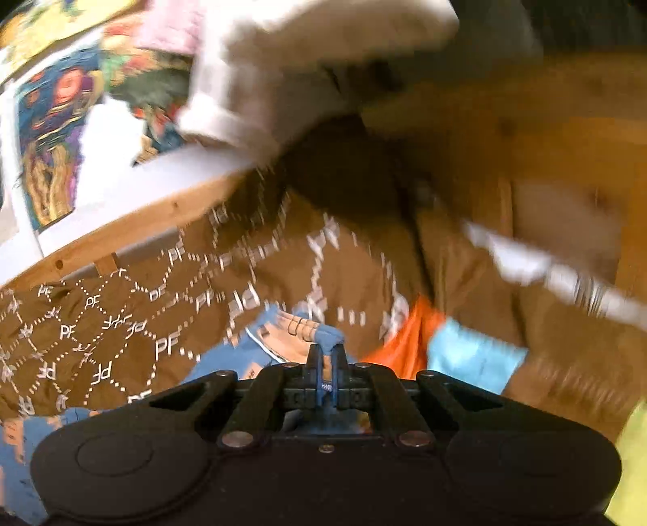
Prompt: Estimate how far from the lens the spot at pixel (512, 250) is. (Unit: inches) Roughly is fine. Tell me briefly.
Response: It's roughly 10 inches from the lens.

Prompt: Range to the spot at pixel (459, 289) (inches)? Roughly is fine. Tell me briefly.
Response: It's 8 inches away.

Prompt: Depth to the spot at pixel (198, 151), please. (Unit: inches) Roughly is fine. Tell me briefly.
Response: Roughly 21 inches.

